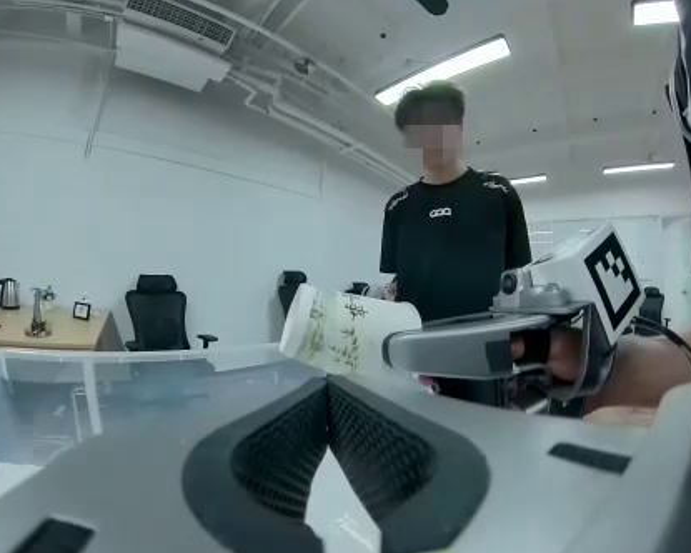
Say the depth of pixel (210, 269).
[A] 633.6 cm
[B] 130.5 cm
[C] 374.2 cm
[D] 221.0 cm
D

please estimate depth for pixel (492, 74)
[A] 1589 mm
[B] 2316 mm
B

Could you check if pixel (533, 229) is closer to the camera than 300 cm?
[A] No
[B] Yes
A

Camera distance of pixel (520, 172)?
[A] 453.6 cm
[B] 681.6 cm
A

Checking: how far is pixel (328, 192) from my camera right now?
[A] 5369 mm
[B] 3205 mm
B

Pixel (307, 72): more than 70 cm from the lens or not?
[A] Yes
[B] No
A

